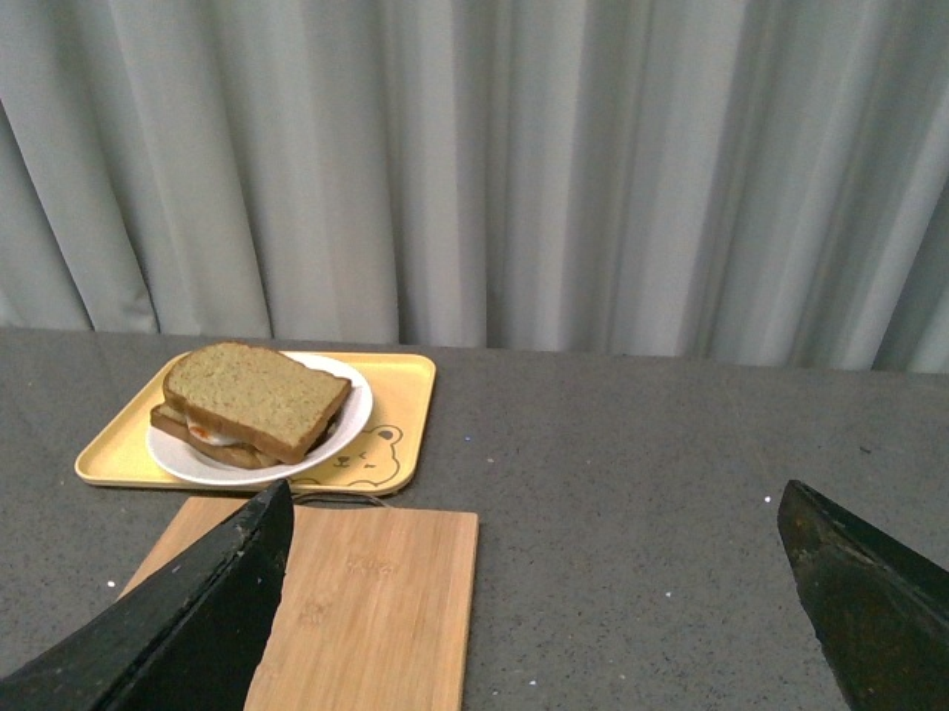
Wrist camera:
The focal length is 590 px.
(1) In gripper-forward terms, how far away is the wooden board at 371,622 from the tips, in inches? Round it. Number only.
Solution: 7
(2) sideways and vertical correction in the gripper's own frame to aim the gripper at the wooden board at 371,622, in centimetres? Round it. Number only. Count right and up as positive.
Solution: [-8, -27]
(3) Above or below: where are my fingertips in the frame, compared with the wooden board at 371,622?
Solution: above
